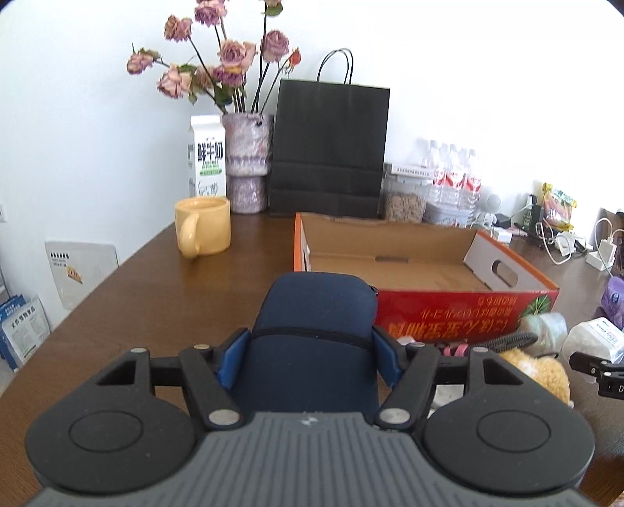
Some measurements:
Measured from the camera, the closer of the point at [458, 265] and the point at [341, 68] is the point at [458, 265].
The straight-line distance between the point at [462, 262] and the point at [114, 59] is 1064 millimeters.
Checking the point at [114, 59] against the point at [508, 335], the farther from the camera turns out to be the point at [114, 59].
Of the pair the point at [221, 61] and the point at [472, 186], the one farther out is the point at [472, 186].
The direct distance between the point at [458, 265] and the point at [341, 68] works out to 542 millimeters.
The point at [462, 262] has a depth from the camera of 482 millimeters.
